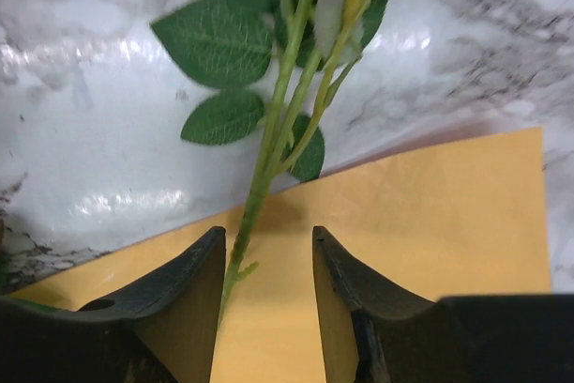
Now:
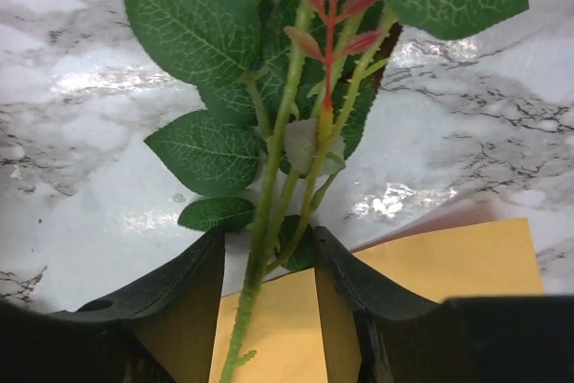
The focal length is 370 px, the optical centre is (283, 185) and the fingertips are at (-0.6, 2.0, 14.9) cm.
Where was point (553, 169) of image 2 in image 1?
[544, 79]
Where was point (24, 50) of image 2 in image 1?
out of view
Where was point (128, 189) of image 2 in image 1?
[126, 83]
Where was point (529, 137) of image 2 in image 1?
[525, 46]
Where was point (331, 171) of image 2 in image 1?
[348, 60]
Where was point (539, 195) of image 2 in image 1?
[529, 106]
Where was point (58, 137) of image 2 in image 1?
[48, 17]
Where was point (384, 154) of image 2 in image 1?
[392, 56]
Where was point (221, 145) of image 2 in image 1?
[233, 33]
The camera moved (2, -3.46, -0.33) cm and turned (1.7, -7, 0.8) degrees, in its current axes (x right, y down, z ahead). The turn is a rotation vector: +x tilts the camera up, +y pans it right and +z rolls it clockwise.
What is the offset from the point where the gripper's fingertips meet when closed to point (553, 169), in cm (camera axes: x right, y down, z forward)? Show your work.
Same point in image 1: (544, 79)
Lens distortion: small
With the camera's turn undone = (544, 79) rotated by (-1.7, 7, -0.8) degrees = (614, 76)
Shift in y = 76 − 169 = -93 px
Pixels from centre = 76 − 185 = -109 px
Depth = (focal length × move down − pixels from centre × move ahead) / shift = (370 × (-3.46) − (-109) × (-0.33)) / (-93) = (-1280.2 − 35.97) / (-93) = -1316.17 / (-93) = 14.2 cm
Right of the camera ≈ 10.6 cm
Down from the camera ≈ -0.6 cm
From the fingertips = (right, down, depth) − fingertips = (10.6, -0.6, 14.2) − (-0.6, 2.0, 14.9) = (11.2, -2.6, -0.7) cm
Is that point where the fingertips would close? no
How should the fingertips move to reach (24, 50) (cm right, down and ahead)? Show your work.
Same point in image 1: out of view, so can't triangulate
Depth ≈ 12.9 cm
Right of the camera ≈ -9.2 cm
Down from the camera ≈ -4.8 cm
From the fingertips = (right, down, depth) − fingertips = (-9.2, -4.8, 12.9) − (-0.6, 2.0, 14.9) = (-8.6, -6.8, -2.0) cm
Is that point where the fingertips would close? no
